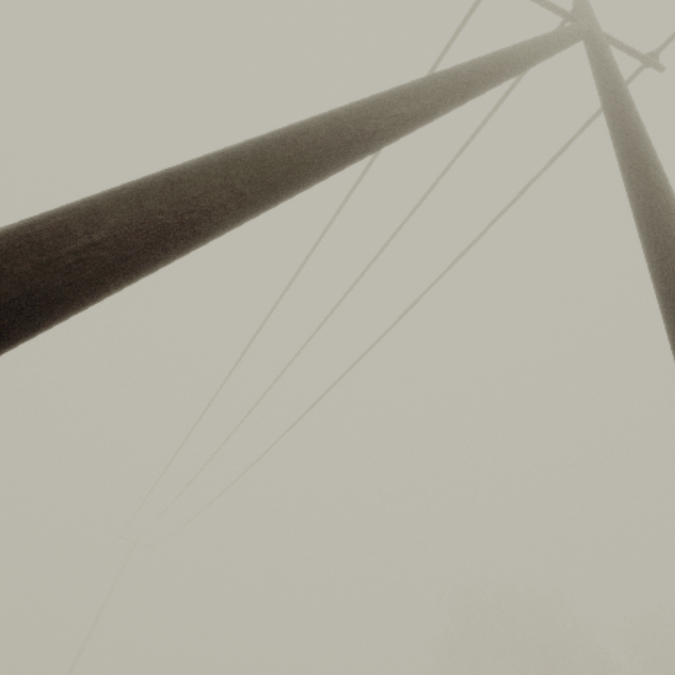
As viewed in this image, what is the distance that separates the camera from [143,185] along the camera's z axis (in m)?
1.31

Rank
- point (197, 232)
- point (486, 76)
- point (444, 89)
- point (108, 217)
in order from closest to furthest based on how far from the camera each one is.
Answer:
point (108, 217) → point (197, 232) → point (444, 89) → point (486, 76)

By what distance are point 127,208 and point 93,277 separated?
21cm

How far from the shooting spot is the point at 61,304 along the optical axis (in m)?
1.13

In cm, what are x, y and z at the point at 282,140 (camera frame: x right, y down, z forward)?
(-19, -71, 166)

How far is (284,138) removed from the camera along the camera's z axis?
166 cm

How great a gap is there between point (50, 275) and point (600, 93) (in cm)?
482

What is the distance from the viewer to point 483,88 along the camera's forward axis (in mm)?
2967

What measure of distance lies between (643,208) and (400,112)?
1.66 m

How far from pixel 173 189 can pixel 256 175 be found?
0.30 metres

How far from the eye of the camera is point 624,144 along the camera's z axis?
325 centimetres

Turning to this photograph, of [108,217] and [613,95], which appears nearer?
[108,217]

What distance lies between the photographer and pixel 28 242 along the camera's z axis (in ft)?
3.55

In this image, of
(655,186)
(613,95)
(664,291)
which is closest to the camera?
(664,291)

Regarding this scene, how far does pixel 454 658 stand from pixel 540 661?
5.99m

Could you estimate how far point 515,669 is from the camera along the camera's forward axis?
31.3m

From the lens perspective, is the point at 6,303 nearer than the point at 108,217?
Yes

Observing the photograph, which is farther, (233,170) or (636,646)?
(636,646)

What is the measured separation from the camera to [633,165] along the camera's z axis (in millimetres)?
3018

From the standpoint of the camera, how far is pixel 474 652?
33.5m
